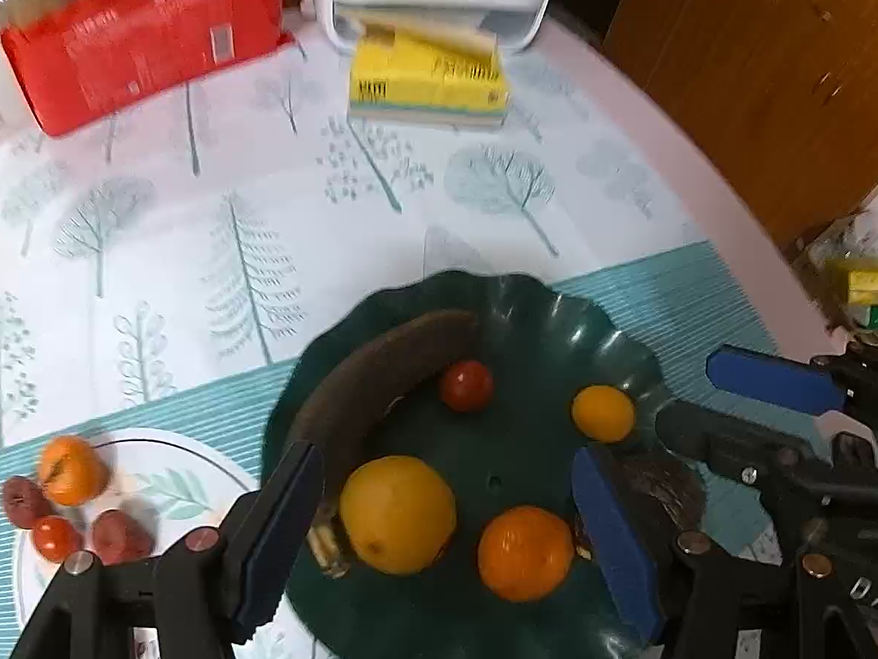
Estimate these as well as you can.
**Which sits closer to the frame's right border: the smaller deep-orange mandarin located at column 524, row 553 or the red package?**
the smaller deep-orange mandarin

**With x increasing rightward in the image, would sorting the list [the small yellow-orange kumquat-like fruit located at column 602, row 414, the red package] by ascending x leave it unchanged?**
no

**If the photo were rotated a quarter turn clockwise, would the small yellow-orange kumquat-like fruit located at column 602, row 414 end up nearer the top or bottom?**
bottom

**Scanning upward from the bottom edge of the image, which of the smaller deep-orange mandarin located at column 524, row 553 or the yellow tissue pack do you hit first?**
the smaller deep-orange mandarin

